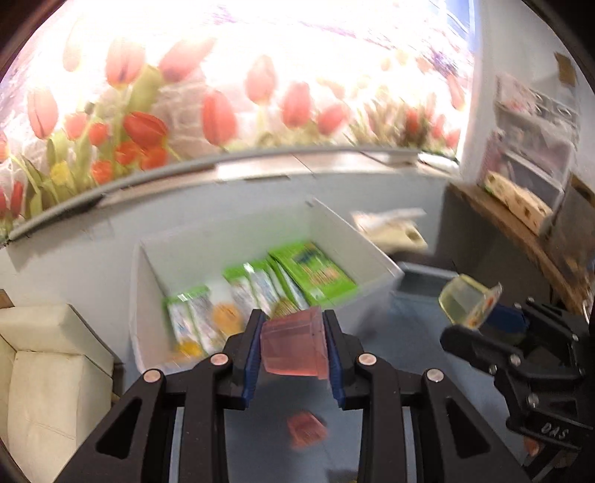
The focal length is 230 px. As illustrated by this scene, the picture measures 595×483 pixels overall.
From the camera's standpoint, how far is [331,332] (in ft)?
0.33

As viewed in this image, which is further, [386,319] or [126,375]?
[386,319]

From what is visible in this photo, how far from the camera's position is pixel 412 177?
0.53 m

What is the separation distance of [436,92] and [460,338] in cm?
64.5

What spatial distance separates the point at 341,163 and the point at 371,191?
0.10 m

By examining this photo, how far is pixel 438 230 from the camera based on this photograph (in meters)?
0.70

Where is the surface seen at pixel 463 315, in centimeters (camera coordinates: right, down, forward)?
(9.9, 3.4, 10.3)

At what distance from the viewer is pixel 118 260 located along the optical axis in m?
0.43

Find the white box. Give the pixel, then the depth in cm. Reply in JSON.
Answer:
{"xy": [372, 253], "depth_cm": 28.0}

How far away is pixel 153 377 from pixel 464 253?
3.941ft

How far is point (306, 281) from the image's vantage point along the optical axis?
1.092 ft

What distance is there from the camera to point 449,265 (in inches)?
12.82

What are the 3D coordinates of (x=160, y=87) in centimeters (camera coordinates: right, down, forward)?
(-21.0, -26.8, 24.1)

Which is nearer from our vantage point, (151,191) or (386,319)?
(386,319)

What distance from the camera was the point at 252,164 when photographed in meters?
0.48

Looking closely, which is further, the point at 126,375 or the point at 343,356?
the point at 126,375

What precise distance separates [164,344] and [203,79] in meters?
0.39

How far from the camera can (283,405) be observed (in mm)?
229
